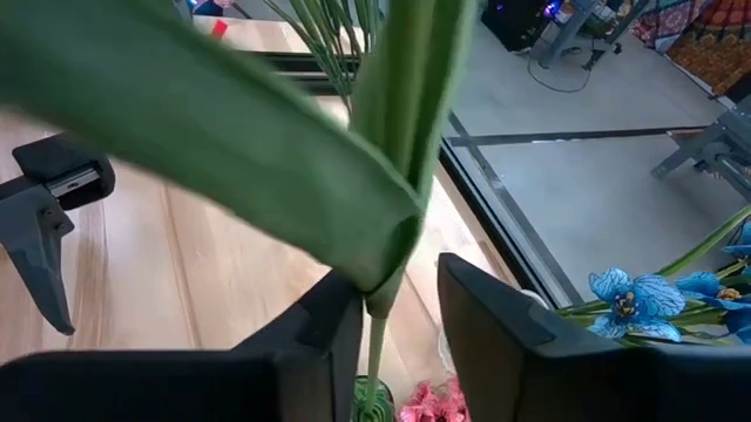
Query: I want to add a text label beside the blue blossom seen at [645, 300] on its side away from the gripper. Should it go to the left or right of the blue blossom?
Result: right
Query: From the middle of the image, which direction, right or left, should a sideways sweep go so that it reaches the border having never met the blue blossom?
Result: left
